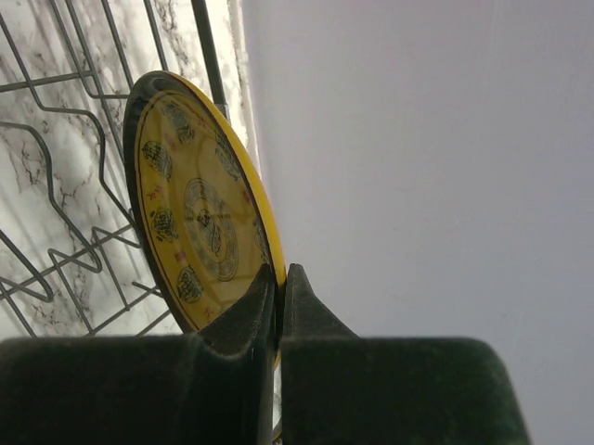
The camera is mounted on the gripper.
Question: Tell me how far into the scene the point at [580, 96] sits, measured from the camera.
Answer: 0.261 m.

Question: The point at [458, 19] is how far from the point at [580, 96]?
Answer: 0.106 m.

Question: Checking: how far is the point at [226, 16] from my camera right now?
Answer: 0.354 m.

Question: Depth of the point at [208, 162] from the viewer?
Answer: 0.169 m.

